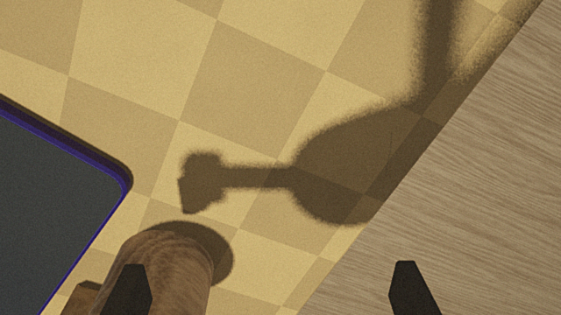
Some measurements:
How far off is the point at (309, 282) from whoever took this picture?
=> It's about 21.7cm away.
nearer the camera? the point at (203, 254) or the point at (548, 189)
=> Going with the point at (203, 254).
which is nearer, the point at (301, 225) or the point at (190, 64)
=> That's the point at (190, 64).
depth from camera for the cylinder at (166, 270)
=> About 17.7cm.
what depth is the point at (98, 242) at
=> It's roughly 20.2cm from the lens.
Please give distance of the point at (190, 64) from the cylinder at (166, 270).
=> Just about 9.3cm.
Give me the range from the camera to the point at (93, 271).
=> Looks like 21.3cm.
